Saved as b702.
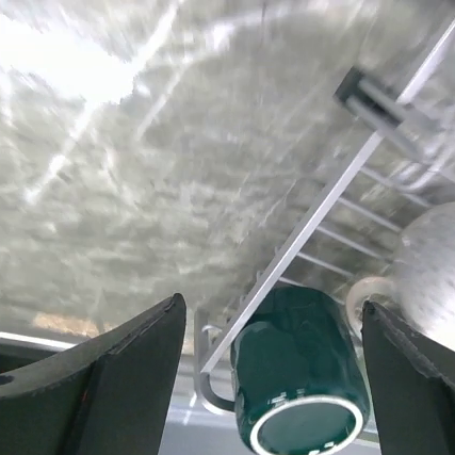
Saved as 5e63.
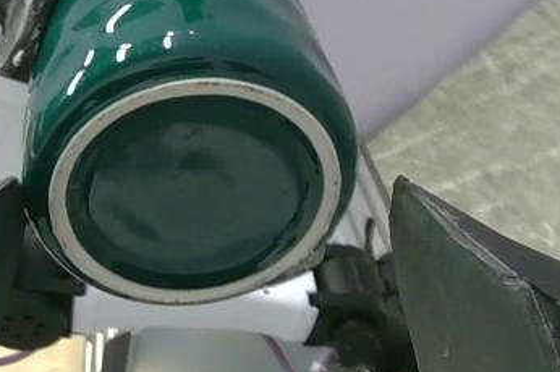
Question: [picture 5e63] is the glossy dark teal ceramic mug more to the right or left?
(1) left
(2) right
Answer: (1)

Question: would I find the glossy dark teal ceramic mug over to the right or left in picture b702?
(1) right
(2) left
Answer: (1)

